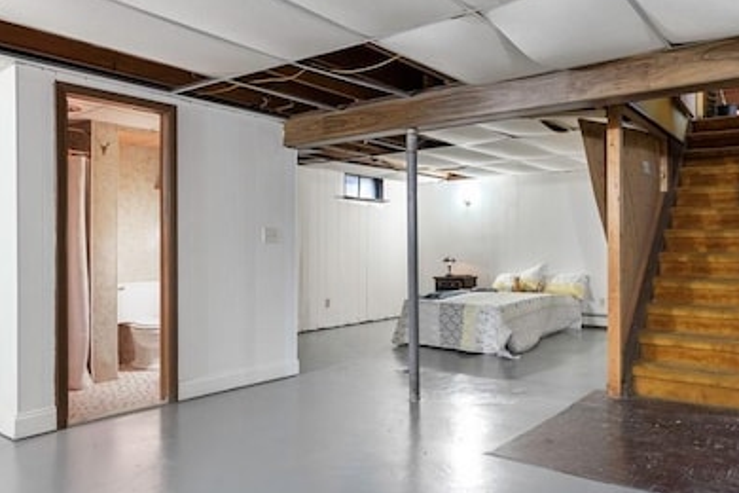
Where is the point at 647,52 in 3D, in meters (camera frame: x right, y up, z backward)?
(1.65, 1.16, -3.13)

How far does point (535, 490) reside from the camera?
8.94ft

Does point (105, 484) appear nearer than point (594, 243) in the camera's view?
Yes

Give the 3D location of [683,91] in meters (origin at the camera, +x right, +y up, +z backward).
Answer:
(1.93, 0.95, -3.21)

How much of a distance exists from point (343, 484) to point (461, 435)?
0.96 m

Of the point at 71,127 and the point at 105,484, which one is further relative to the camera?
the point at 71,127

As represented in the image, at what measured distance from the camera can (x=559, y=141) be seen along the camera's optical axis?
6.24 m

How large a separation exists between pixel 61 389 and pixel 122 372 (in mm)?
1693

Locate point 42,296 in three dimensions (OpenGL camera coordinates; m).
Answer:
(-2.08, -0.32, -4.03)

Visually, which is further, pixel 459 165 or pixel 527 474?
pixel 459 165

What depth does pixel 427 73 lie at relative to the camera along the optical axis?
423 centimetres

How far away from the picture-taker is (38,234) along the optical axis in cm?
402

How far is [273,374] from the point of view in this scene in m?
5.32

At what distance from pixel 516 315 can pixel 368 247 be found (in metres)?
3.51

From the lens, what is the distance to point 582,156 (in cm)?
725

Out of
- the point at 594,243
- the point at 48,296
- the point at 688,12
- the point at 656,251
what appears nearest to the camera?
the point at 688,12

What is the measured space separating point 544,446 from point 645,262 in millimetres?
2382

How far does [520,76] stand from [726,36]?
135 cm

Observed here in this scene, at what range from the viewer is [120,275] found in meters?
6.24

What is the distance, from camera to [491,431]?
3616 mm

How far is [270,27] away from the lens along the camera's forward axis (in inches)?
121

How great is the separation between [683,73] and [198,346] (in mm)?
4065

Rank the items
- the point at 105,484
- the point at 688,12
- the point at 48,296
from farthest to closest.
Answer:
the point at 48,296 → the point at 105,484 → the point at 688,12
